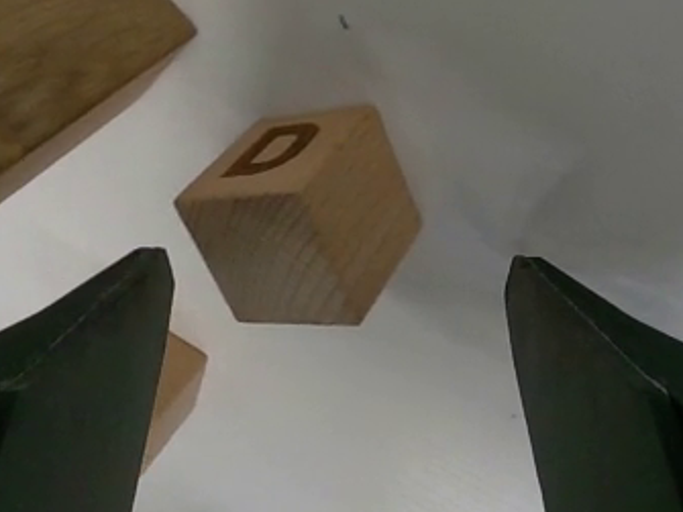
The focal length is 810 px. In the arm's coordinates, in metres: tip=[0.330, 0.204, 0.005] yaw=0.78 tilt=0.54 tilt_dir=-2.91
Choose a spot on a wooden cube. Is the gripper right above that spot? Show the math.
Wooden cube: at (302, 223)
Going straight down, the gripper lands at: (332, 269)
Gap right in the picture ≈ -0.002 m
Gap up in the picture ≈ 0.017 m
Picture right, in the arm's axes = (cos(yaw), sin(yaw)) = (cos(0.78), sin(0.78)) = (0.711, 0.703)
Picture up, in the arm's axes = (-sin(yaw), cos(yaw)) = (-0.703, 0.711)
Move = gap right * picture right + gap up * picture up = -0.002 * (0.711, 0.703) + 0.017 * (-0.703, 0.711) = (-0.013, 0.011) m
Goal = tip + move = (0.330, 0.204) + (-0.013, 0.011) = (0.317, 0.215) m
Length of the move = sqrt((-0.013)^2 + 0.011^2) = 0.017 m
Lined up (within 0.02 m)? 0.017 < 0.02, so yes
